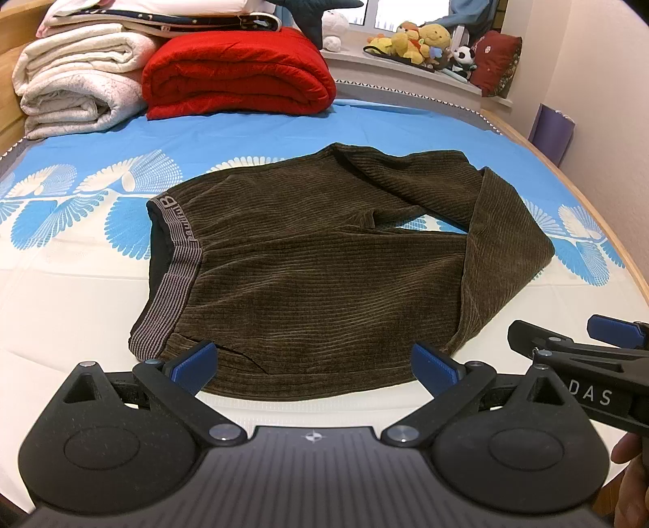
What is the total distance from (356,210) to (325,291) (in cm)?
17.4

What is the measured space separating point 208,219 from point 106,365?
261 mm

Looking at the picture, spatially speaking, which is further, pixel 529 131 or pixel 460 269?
pixel 529 131

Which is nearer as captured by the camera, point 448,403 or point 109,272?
point 448,403

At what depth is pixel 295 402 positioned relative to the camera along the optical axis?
10.96 inches

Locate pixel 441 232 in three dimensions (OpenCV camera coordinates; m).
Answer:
(0.196, -0.063, 0.452)

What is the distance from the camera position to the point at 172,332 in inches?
11.64

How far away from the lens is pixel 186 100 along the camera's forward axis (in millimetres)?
717

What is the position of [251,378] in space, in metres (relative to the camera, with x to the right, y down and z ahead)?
(-0.065, 0.103, 0.278)

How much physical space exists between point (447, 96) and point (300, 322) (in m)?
1.396

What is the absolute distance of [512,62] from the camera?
95.8 centimetres

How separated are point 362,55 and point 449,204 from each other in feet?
3.517

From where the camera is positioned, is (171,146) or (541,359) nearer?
(541,359)

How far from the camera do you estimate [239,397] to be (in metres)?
0.272

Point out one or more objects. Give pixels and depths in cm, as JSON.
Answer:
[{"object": "bed", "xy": [73, 309], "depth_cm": 30.6}]

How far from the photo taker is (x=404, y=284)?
0.377 meters

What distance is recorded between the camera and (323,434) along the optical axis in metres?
0.061

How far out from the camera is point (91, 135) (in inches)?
26.07
